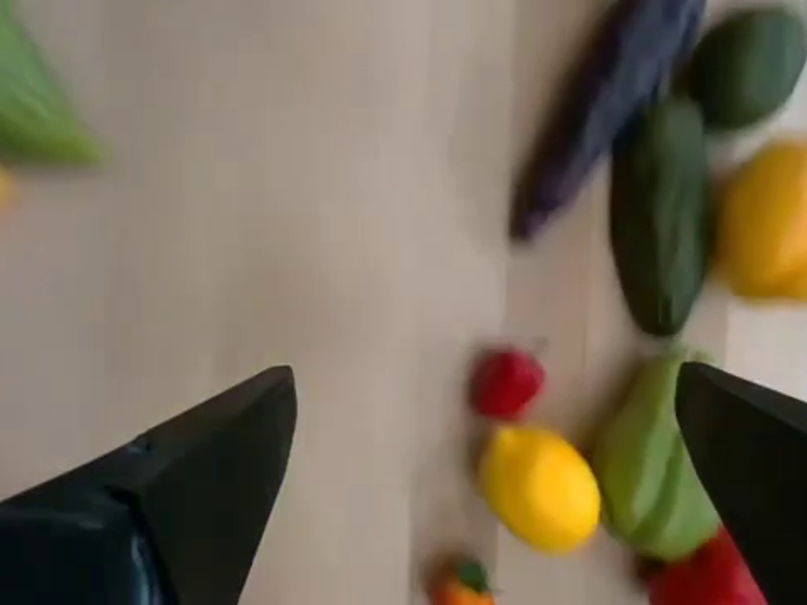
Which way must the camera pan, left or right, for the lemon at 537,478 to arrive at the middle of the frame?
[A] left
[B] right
B
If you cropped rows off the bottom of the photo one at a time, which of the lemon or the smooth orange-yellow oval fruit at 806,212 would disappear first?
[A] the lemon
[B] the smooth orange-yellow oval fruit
A
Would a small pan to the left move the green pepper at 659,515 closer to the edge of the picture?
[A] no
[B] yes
B
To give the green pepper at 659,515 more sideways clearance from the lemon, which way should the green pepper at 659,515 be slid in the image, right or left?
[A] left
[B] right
B
